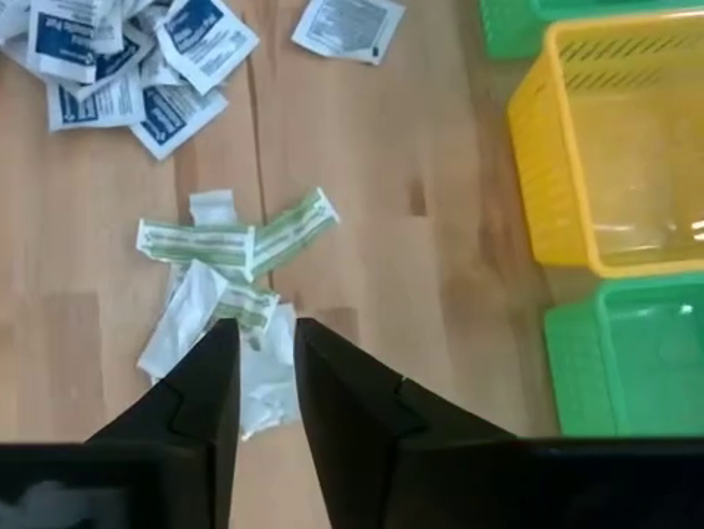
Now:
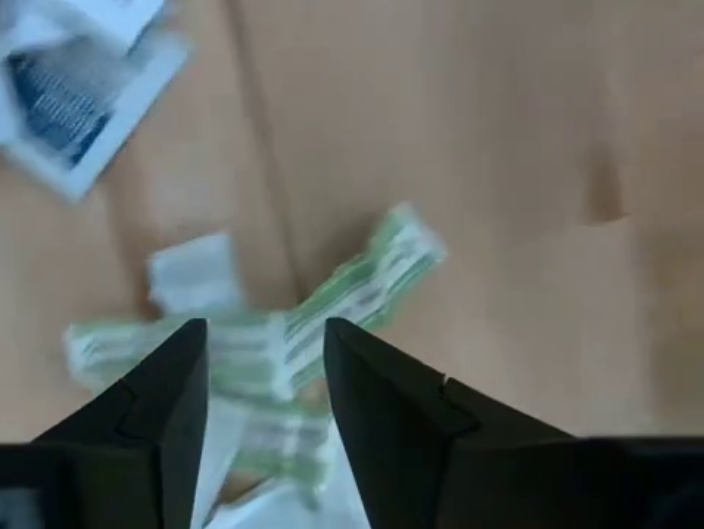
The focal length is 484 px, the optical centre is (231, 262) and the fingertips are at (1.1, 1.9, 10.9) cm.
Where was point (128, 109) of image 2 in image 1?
[195, 123]
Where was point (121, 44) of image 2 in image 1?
[199, 93]
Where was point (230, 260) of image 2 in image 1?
[232, 202]
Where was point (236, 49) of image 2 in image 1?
[251, 107]
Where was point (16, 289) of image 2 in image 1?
[116, 198]
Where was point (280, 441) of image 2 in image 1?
[243, 301]
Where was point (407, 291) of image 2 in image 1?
[319, 234]
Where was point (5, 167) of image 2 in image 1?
[129, 136]
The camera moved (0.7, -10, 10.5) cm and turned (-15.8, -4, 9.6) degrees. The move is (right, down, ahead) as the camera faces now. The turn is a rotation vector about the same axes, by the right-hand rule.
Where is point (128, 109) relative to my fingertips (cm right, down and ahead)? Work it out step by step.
Match in image 1: (195, 123)
Lens distortion: small
Without the rotation = (195, 123) rotated by (15.8, 4, -9.6) degrees = (189, -30)
Disparity in y = -30 - 109 = -139 px
Pixels from centre = -30 - 262 = -292 px
Depth = (focal length * move down - pixels from centre * move ahead) / disparity = (484 * (-10) - (-292) * 10.5) / (-139) = (-4840 - (-3066)) / (-139) = -1774 / (-139) = 12.8 cm
Right of the camera = (x - centre x) * depth / focal length = (128 - 231) * 12.8 / 484 = -2.7 cm
Down from the camera = (y - centre y) * depth / focal length = (109 - 262) * 12.8 / 484 = -4.0 cm
From the fingertips = (right, down, depth) - fingertips = (-2.7, -4.0, 12.8) - (1.1, 1.9, 10.9) = (-3.8, -5.9, 1.9) cm
Between the fingers? no
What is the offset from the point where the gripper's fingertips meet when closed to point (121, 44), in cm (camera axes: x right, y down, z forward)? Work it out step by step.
Match in image 1: (199, 93)
Lens distortion: small
Without the rotation = (199, 93) rotated by (15.8, 4, -9.6) degrees = (187, -69)
Disparity in y = -69 - 44 = -113 px
Pixels from centre = -69 - 262 = -331 px
Depth = (focal length * move down - pixels from centre * move ahead) / disparity = (484 * (-10) - (-331) * 10.5) / (-113) = (-4840 - (-3475.5)) / (-113) = -1364.5 / (-113) = 12.1 cm
Right of the camera = (x - centre x) * depth / focal length = (121 - 231) * 12.1 / 484 = -2.8 cm
Down from the camera = (y - centre y) * depth / focal length = (44 - 262) * 12.1 / 484 = -5.4 cm
From the fingertips = (right, down, depth) - fingertips = (-2.8, -5.4, 12.1) - (1.1, 1.9, 10.9) = (-3.9, -7.3, 1.2) cm
Between the fingers? no
